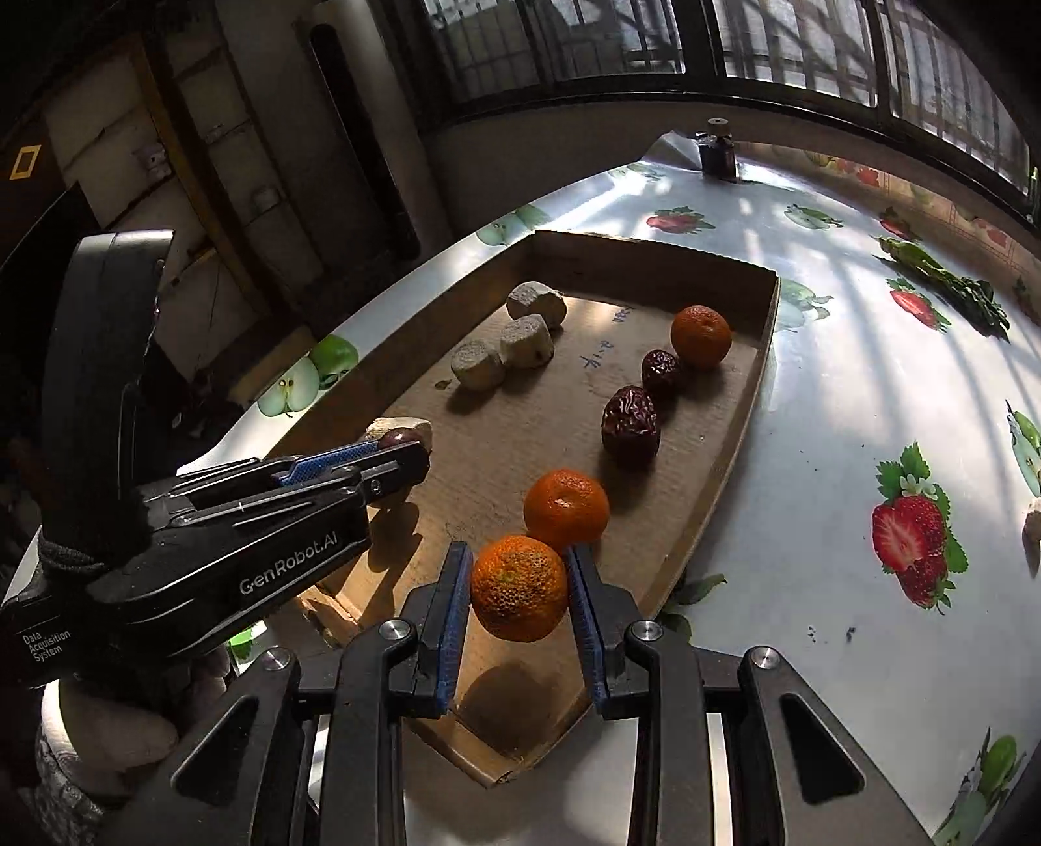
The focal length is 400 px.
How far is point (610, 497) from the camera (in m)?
0.171
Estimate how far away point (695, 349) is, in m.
0.193
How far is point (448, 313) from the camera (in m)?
0.268
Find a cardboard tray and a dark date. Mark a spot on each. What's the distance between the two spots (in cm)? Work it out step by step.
Cardboard tray: at (518, 697), depth ≈ 12.9 cm
Dark date: at (630, 433), depth ≈ 16.2 cm
Difference across the image ≈ 11.0 cm
Depth difference = 16.2 - 12.9 = 3.3 cm
Straight-line distance = √(difference across the image² + depth difference²) = √(11.0² + 3.3²) = 11.5 cm
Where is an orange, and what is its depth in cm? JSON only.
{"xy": [518, 580], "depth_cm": 10.5}
